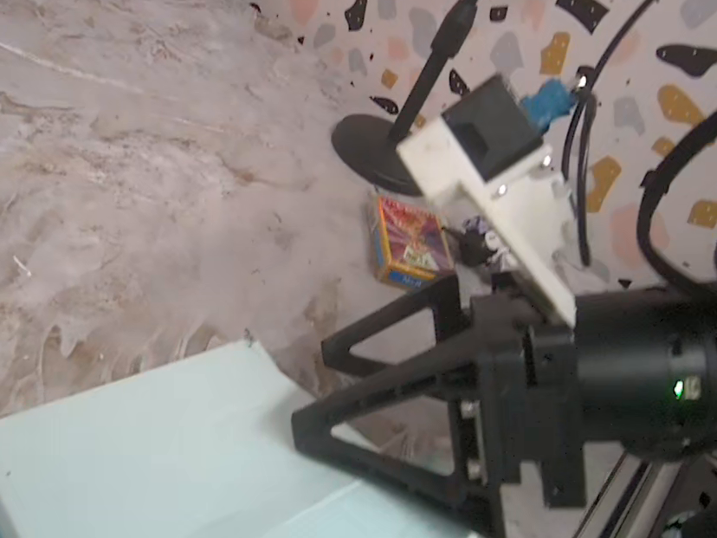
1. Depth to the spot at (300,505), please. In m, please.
roughly 0.212 m
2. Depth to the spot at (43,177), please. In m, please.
roughly 0.375 m
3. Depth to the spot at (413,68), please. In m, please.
roughly 0.771 m
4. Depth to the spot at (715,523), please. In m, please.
roughly 0.375 m
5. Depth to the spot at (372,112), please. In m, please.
roughly 0.701 m
